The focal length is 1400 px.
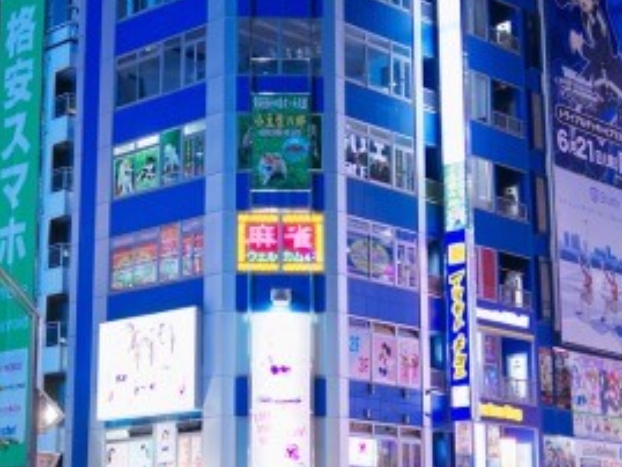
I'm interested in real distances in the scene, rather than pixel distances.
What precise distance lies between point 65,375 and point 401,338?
13250mm

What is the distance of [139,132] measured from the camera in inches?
2105

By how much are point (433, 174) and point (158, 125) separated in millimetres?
10912

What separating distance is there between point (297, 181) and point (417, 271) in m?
6.22

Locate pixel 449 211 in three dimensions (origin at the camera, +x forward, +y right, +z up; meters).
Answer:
(54.33, 5.19, 0.86)

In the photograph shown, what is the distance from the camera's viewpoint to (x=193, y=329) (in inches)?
1927

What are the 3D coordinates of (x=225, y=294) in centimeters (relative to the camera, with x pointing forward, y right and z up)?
(4895, -301, -212)

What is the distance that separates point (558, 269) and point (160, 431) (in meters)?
18.9

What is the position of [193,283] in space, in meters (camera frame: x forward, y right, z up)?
(50.09, -4.23, -1.77)

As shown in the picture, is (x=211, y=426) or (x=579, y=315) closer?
(x=211, y=426)

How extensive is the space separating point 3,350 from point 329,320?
15.4 m

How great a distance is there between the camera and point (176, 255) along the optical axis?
51018 mm

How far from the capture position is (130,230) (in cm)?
5290

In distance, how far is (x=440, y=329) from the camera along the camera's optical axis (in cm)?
5352

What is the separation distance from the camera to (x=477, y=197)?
5676cm

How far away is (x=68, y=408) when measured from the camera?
2123 inches

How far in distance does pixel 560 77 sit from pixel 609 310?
405 inches

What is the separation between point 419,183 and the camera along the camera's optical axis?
177 ft

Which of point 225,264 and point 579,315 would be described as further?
point 579,315

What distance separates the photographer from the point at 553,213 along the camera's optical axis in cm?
5972

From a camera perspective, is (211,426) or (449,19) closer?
(211,426)
